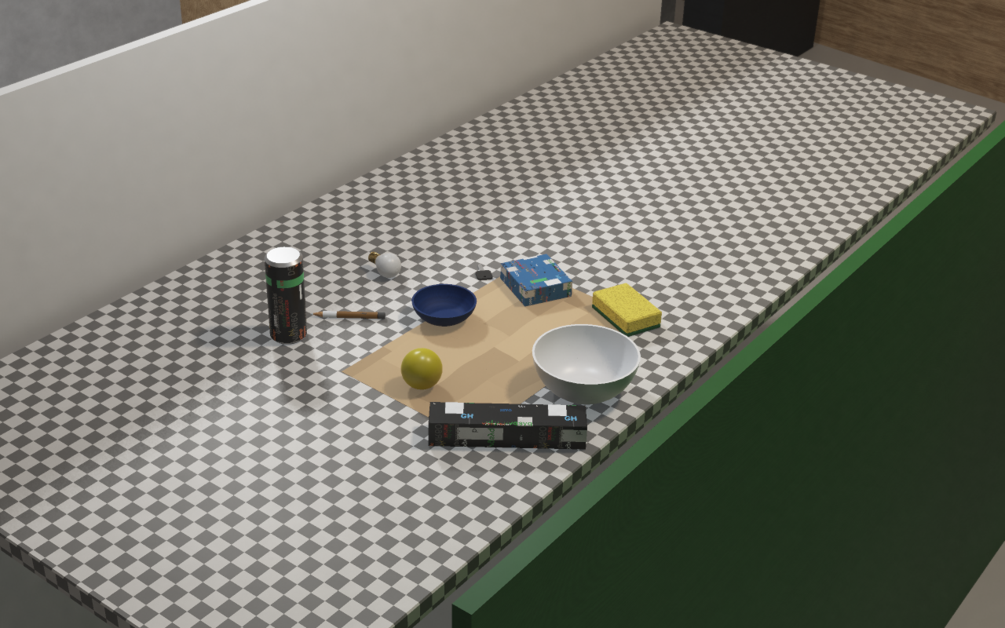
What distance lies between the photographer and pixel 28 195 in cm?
191.5

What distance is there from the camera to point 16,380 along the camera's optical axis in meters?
1.899

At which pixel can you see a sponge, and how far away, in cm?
(626, 309), 204.0 cm

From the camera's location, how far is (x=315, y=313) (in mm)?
2050

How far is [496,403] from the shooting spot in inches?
71.55

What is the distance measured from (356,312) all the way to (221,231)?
335mm

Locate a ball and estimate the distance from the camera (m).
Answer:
[422,368], 1.867 m

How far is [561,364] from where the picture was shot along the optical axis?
193.8 centimetres

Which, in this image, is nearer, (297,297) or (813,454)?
(813,454)

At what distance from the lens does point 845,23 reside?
5491 millimetres

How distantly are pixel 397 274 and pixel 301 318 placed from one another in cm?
23.6

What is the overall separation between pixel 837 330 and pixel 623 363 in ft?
1.260

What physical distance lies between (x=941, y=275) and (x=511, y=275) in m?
0.624

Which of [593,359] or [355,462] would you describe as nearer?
[355,462]

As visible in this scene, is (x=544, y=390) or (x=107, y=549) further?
(x=544, y=390)

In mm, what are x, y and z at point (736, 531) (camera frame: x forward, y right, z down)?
(1562, 262, 243)

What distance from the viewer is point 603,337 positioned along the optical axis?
194.0 cm

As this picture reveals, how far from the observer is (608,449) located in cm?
182.3

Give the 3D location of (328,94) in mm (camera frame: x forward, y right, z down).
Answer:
(2343, -292, -369)
